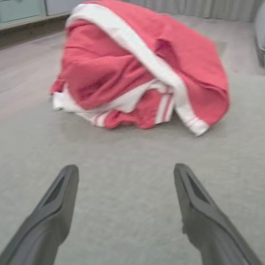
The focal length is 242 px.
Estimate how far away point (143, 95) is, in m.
0.256
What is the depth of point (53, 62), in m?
1.585
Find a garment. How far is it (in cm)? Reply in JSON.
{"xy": [145, 64], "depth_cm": 24.0}
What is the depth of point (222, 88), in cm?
23.8
